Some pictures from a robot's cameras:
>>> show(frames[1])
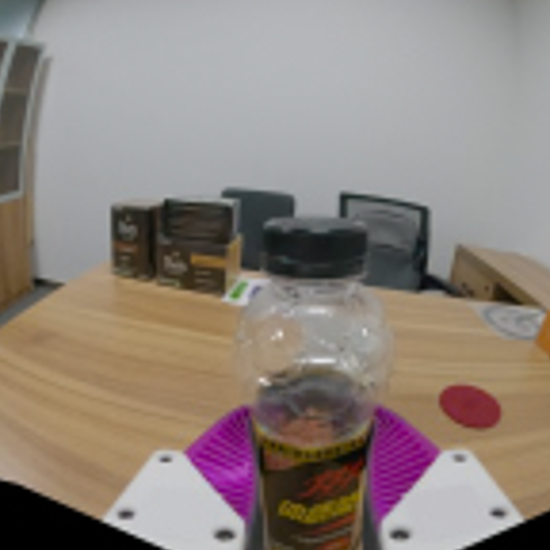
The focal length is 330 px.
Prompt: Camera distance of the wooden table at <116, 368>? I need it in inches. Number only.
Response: 14.8

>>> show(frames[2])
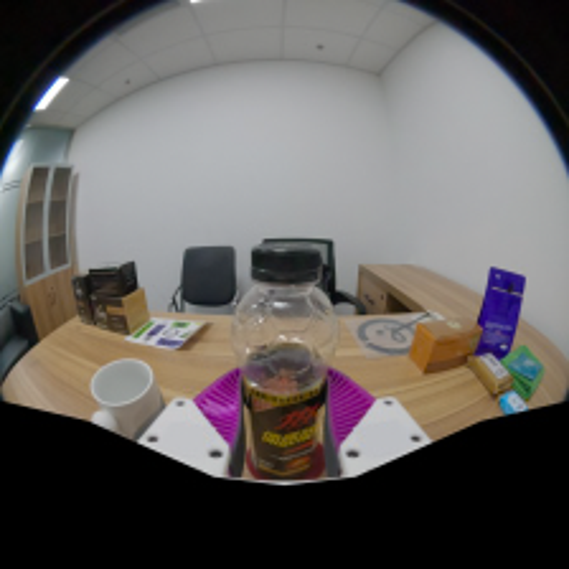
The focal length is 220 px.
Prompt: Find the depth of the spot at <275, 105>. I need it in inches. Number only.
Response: 51.9

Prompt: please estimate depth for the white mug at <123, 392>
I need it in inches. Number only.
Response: 8.0

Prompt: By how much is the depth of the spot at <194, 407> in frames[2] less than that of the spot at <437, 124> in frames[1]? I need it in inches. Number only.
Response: 57.2

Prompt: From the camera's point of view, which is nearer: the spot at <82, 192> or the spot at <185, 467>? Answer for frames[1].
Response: spot at <185, 467>

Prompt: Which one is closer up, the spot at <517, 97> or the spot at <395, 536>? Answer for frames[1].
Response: spot at <395, 536>

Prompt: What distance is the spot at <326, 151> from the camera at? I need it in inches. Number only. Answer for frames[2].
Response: 56.7

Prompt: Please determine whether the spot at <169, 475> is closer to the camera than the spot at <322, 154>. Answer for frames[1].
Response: yep

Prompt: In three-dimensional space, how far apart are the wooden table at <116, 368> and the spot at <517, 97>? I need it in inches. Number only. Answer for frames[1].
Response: 88.5

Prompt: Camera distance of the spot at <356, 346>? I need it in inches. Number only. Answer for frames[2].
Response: 17.0

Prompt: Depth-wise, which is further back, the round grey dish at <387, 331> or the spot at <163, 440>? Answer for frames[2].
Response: round grey dish at <387, 331>

